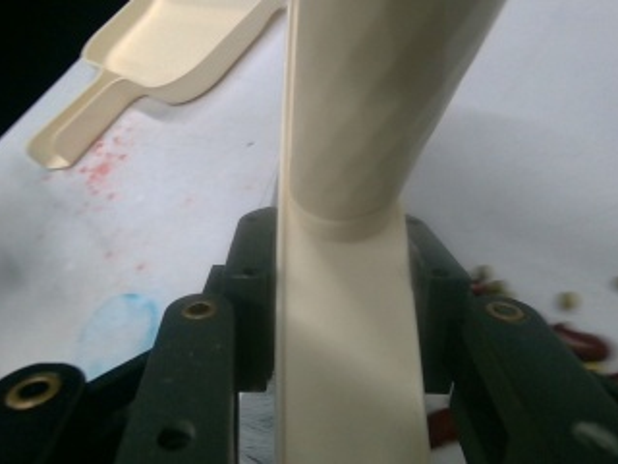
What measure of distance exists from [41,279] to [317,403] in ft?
0.743

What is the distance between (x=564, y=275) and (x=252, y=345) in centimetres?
10.0

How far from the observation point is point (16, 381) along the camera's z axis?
0.058 metres

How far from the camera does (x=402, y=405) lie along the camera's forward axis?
0.073 metres

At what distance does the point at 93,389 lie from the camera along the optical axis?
63 millimetres

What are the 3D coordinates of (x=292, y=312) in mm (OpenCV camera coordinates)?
(-3, 16, 83)

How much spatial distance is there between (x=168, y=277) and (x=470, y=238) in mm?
132

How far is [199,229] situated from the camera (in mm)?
204

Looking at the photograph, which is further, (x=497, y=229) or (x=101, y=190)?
(x=101, y=190)

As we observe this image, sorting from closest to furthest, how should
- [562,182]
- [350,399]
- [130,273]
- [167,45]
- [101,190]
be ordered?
[350,399] < [562,182] < [130,273] < [101,190] < [167,45]

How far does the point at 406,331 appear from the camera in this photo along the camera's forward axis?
0.081m

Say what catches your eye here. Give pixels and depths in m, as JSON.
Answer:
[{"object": "brush handle", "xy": [350, 290], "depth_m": 0.085}]

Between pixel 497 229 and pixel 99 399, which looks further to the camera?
pixel 497 229

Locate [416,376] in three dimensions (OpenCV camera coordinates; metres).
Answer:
(0.019, 0.026, 0.076)

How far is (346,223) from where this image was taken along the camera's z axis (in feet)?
0.307

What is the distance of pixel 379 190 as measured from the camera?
8.6 centimetres

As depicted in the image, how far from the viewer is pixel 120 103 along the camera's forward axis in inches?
11.56

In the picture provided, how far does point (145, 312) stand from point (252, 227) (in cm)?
11.5
